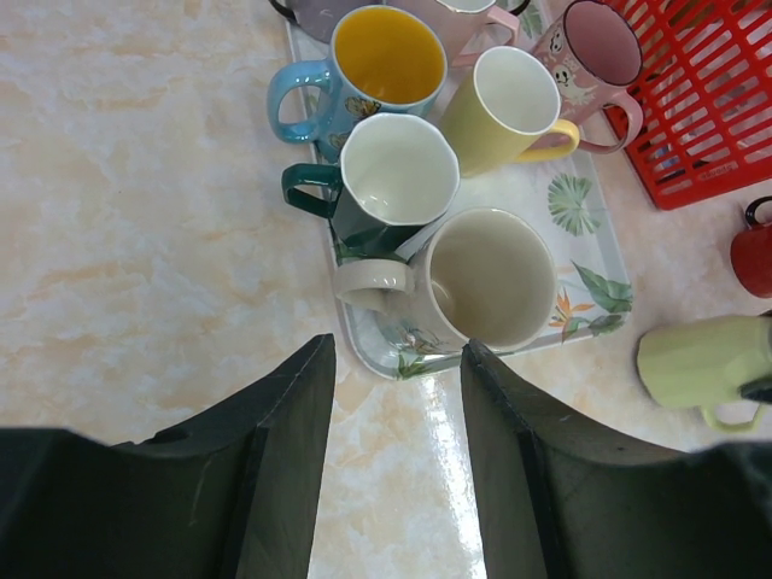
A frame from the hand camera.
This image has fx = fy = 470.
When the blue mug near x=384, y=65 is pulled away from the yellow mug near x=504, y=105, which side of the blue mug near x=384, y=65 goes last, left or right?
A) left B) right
B)
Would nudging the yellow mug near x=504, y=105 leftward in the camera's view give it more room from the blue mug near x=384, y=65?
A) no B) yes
A)
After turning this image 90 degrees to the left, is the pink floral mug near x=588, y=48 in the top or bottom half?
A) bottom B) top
B)
